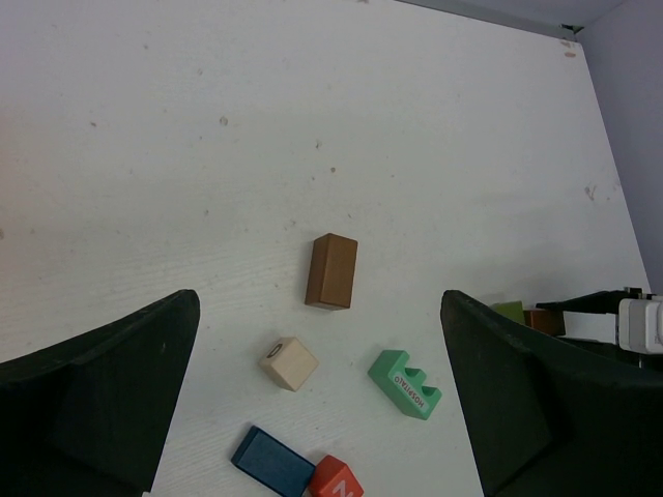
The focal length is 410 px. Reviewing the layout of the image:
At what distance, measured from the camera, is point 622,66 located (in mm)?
662

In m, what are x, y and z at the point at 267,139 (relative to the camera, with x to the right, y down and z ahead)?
(-0.064, -0.102, 0.366)

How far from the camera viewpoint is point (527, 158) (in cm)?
54.5

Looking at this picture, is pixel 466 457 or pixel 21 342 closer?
pixel 21 342

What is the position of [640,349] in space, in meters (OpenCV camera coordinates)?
(0.248, 0.080, 0.327)

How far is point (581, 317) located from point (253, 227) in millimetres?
466

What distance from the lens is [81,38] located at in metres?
0.31

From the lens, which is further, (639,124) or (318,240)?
(639,124)

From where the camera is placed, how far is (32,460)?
0.223ft

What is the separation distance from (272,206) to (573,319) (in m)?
0.43

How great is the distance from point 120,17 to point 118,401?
34.5cm

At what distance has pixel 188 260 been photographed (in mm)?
314

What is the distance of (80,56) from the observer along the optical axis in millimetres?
304

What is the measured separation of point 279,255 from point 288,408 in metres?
0.13

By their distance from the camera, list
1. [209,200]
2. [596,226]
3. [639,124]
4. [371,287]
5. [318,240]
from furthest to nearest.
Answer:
[639,124] > [596,226] > [371,287] > [318,240] > [209,200]

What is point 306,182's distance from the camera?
37.6cm

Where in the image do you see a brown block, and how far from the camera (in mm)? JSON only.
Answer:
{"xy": [332, 271], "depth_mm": 341}

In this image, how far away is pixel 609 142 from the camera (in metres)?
0.67
